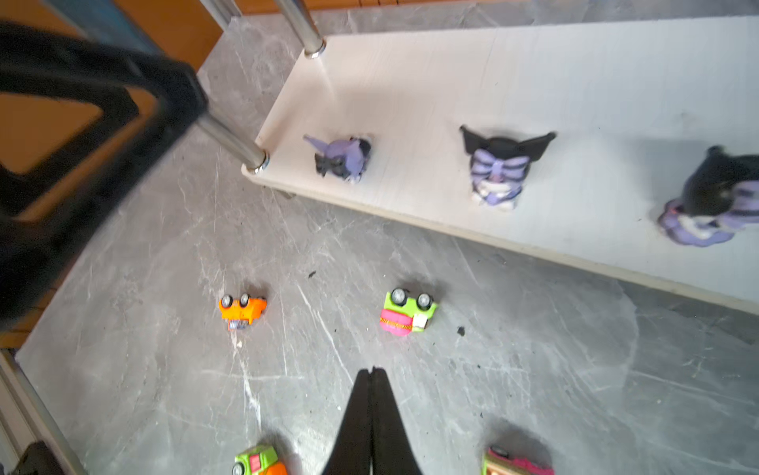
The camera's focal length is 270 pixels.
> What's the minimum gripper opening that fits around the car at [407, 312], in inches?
approximately 1.6 inches
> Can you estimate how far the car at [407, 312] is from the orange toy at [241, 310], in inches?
approximately 7.1 inches
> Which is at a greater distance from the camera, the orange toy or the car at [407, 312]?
the orange toy
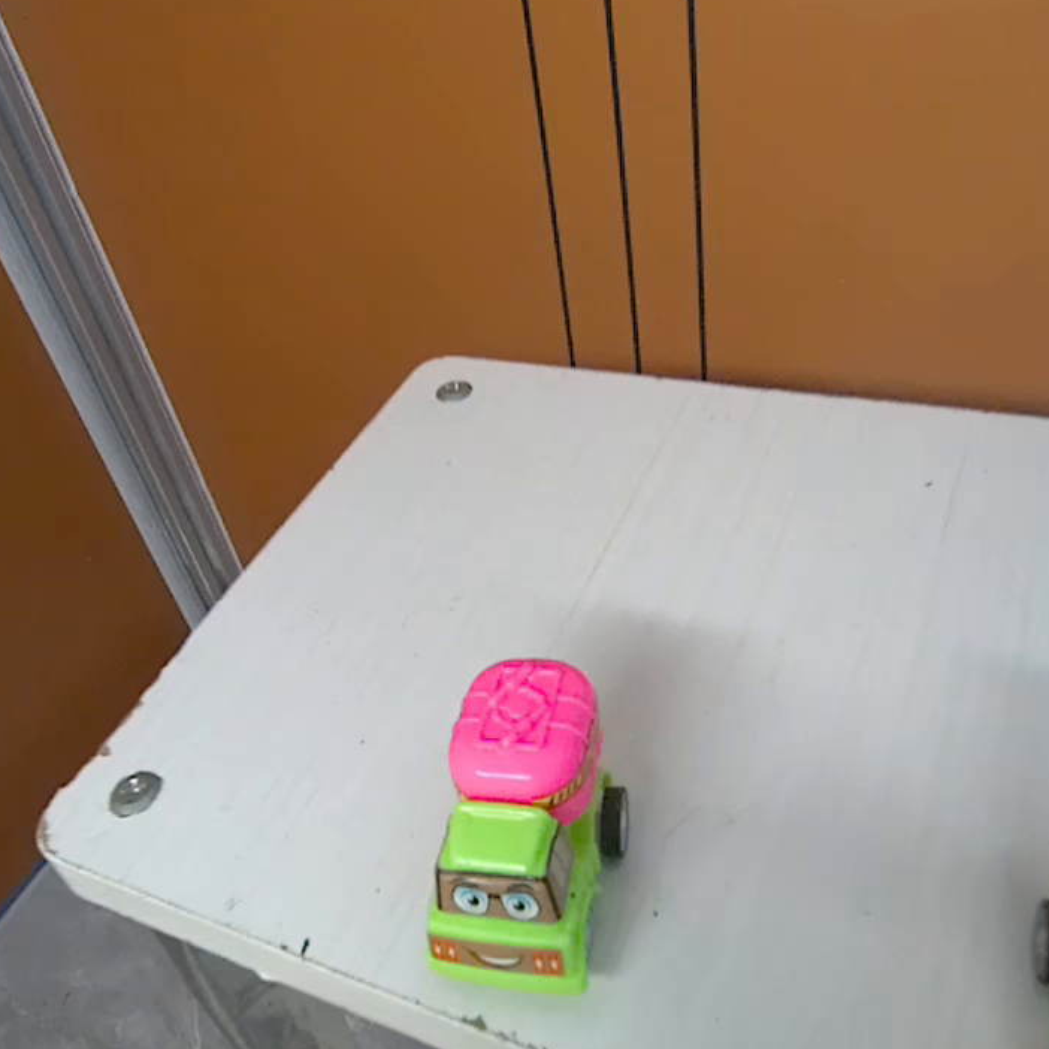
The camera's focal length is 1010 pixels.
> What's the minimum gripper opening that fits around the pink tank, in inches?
approximately 1.0 inches
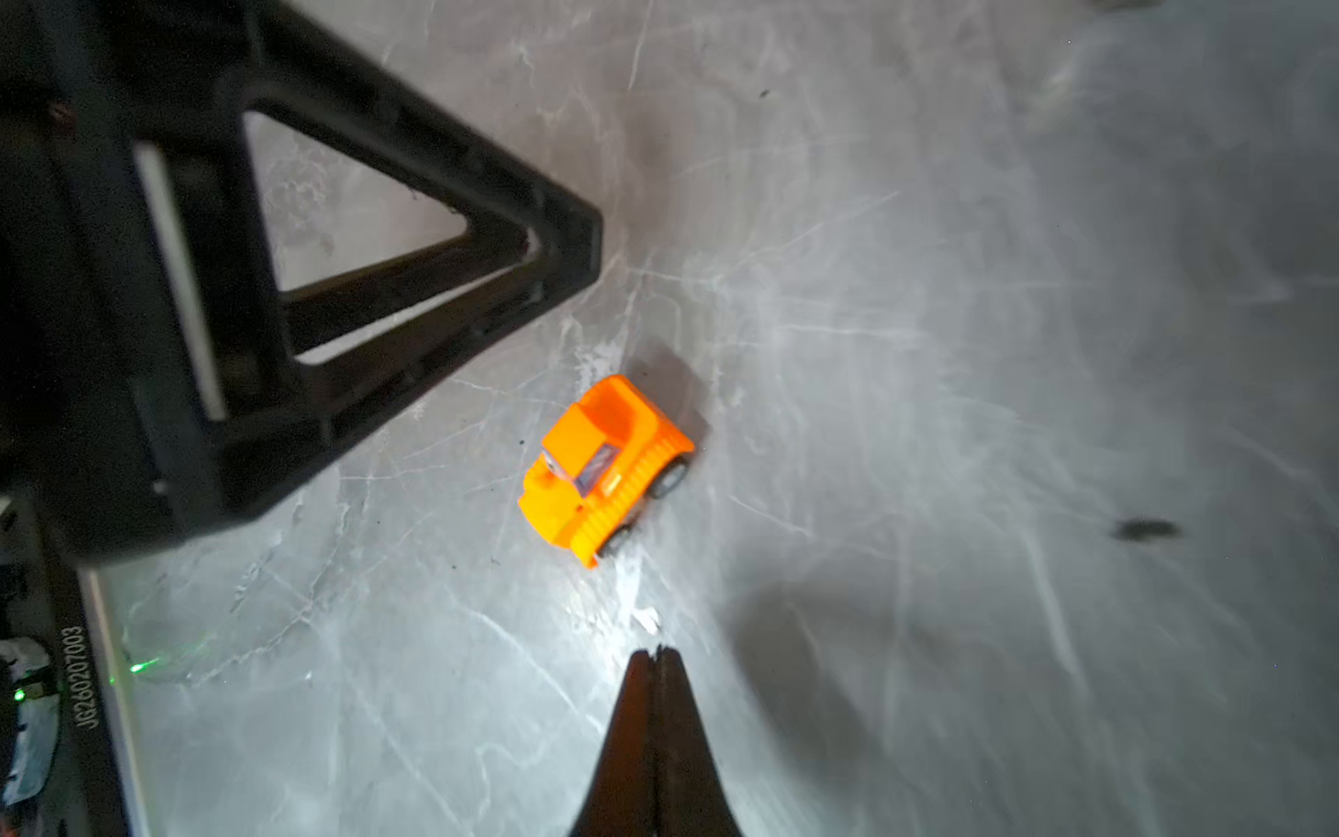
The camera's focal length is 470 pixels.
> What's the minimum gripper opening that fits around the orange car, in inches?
approximately 1.1 inches
